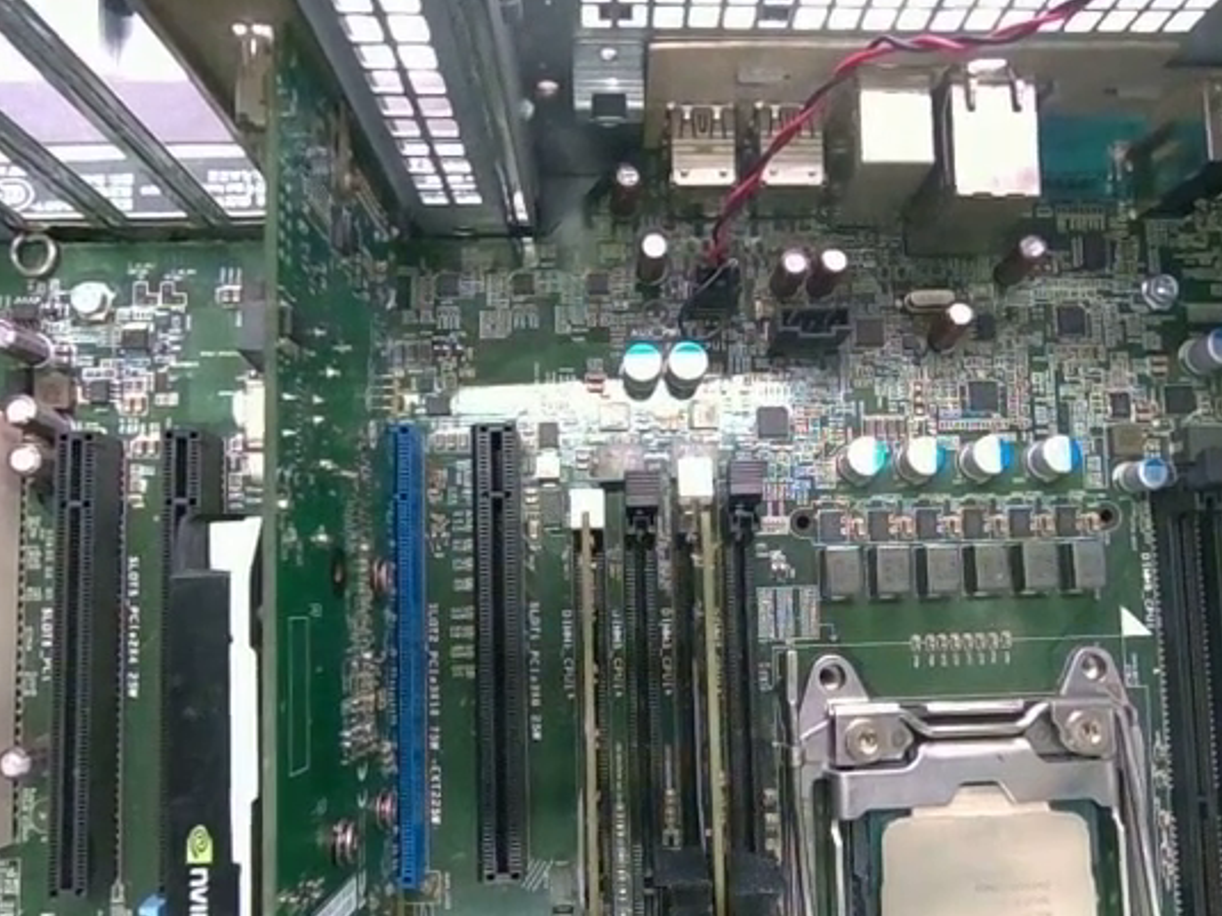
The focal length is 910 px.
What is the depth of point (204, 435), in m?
0.178
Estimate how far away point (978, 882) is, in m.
0.179
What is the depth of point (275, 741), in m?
0.114
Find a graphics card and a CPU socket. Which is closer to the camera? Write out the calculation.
Graphics card: pixel (208, 901), depth ≈ 11.3 cm
CPU socket: pixel (994, 878), depth ≈ 17.9 cm
Depths: 11.3 < 17.9
Closer to the camera: graphics card
